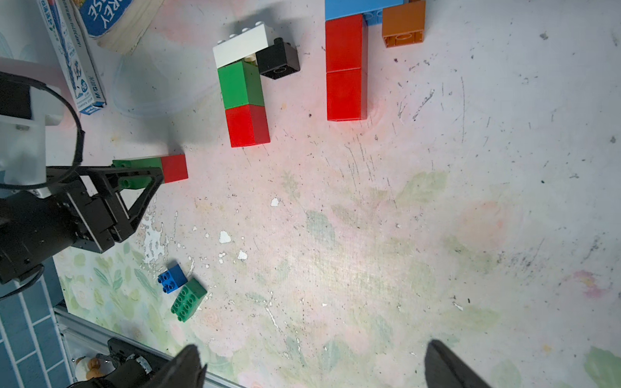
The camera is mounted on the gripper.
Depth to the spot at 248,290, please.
371 mm
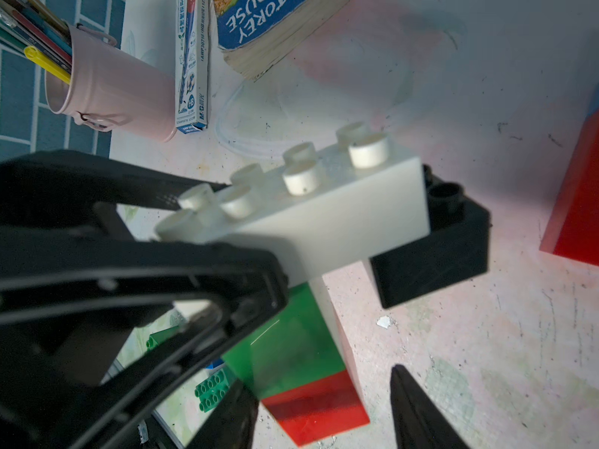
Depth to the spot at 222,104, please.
330 mm
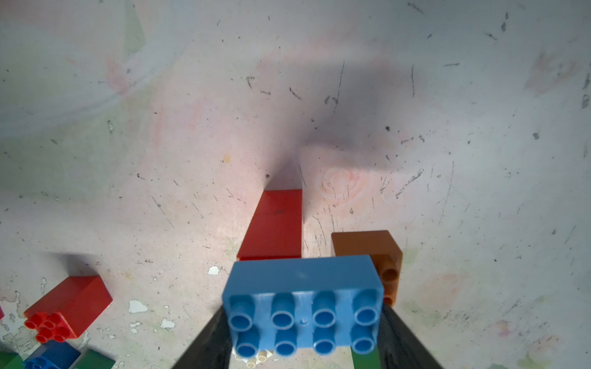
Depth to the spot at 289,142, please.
164 mm
